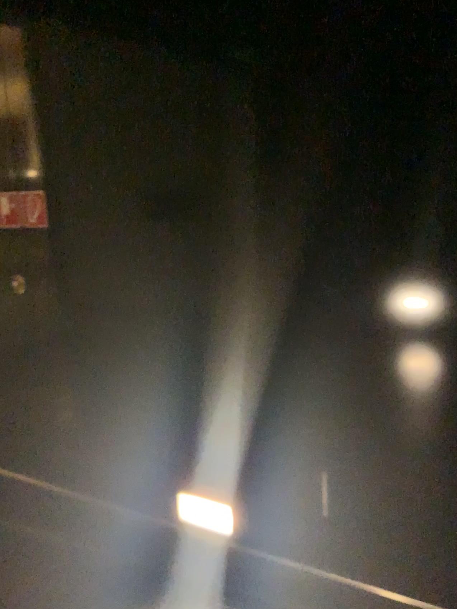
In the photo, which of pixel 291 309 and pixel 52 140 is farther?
pixel 52 140

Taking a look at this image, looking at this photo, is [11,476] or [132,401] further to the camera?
[11,476]

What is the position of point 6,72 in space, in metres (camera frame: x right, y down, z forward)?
(-0.97, -1.01, 2.49)

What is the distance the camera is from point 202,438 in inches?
90.2

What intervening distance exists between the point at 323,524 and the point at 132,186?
4.66 feet

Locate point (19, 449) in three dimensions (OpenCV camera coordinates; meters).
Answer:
(-1.01, 0.70, 2.82)

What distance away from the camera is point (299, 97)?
178 cm

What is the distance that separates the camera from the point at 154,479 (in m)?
2.49

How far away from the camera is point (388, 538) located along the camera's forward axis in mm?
1942

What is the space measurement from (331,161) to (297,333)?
1.90 feet

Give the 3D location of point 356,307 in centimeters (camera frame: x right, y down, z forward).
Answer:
(40, 1, 182)

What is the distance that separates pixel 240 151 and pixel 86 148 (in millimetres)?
699

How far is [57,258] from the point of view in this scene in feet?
8.23

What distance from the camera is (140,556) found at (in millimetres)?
2528

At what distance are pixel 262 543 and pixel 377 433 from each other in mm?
709

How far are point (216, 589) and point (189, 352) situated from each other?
0.96m

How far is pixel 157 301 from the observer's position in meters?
2.25

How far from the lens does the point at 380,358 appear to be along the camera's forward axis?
1818 millimetres

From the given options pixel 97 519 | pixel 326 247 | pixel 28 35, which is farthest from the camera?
pixel 97 519

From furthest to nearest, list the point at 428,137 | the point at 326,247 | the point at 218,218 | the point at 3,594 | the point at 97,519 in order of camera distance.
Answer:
1. the point at 97,519
2. the point at 3,594
3. the point at 218,218
4. the point at 326,247
5. the point at 428,137

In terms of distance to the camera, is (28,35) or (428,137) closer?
(428,137)

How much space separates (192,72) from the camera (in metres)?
1.95

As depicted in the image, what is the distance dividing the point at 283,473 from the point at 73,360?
1.05 meters
